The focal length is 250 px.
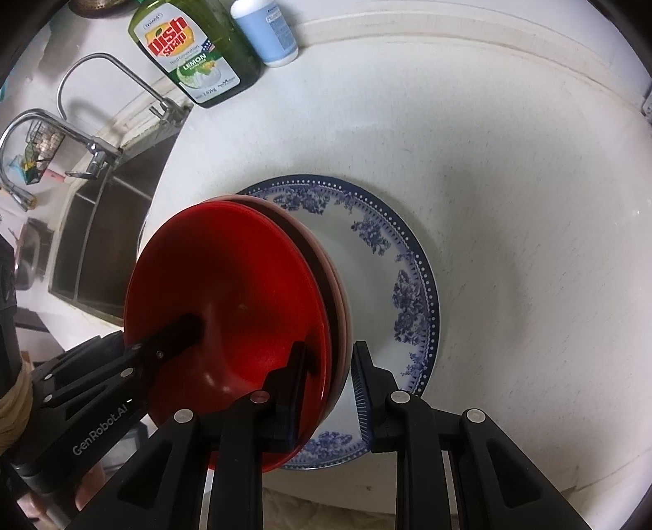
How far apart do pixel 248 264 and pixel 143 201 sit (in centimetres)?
59.9

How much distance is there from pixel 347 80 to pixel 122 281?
0.634 m

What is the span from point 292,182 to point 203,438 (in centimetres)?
16.5

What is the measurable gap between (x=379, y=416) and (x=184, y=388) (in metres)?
0.118

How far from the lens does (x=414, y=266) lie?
0.141m

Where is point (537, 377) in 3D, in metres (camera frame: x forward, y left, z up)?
(0.118, -0.147, -0.075)

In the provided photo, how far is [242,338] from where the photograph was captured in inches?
5.77

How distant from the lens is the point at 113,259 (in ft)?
1.485

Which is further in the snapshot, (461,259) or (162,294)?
(461,259)

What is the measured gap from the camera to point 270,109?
24.7 centimetres

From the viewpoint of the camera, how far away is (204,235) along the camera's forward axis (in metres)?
0.122

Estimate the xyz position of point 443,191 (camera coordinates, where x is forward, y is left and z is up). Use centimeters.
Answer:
(17.0, -8.7, 5.6)

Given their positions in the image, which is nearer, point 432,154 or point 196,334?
point 196,334

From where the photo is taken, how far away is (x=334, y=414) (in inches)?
5.35

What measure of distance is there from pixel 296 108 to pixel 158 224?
0.205 m

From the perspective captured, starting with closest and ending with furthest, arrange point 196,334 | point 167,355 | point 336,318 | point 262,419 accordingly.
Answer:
point 262,419
point 336,318
point 167,355
point 196,334

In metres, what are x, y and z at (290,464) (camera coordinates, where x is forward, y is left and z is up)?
(0.128, 0.024, -0.130)

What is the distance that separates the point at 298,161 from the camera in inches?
8.38

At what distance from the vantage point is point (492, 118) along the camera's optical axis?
0.565 ft

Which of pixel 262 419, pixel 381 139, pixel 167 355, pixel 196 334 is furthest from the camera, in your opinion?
pixel 381 139

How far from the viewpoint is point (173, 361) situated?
12.6 cm

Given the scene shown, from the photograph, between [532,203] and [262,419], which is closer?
[262,419]

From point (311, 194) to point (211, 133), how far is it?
20.4 centimetres
